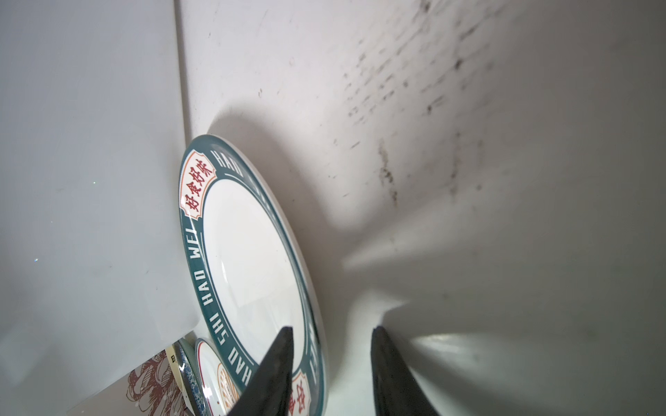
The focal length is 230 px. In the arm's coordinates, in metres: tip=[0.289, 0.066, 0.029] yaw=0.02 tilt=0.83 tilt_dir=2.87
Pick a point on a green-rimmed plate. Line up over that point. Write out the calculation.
Green-rimmed plate: pixel (250, 279)
Where the gripper would land: (354, 317)
Error right in the picture ~ -0.084 m
Error up in the picture ~ -0.014 m, ignoring height (the point only appears above the landing spot because of the viewpoint)
Picture right, in the arm's axes = (cos(yaw), sin(yaw)) = (cos(0.02), sin(0.02)) = (1.000, 0.020)
Picture up, in the arm's axes = (-sin(yaw), cos(yaw)) = (-0.020, 1.000)
Move = error right * picture right + error up * picture up = -0.084 * (1.000, 0.020) + (-0.014) * (-0.020, 1.000) = (-0.084, -0.016) m
Goal = tip + move = (0.289, 0.066) + (-0.084, -0.016) = (0.205, 0.050) m
Distance to move = sqrt((-0.084)**2 + (-0.016)**2) = 0.086 m
Lined up before moving (within 0.02 m)? 0.086 >= 0.02, so no
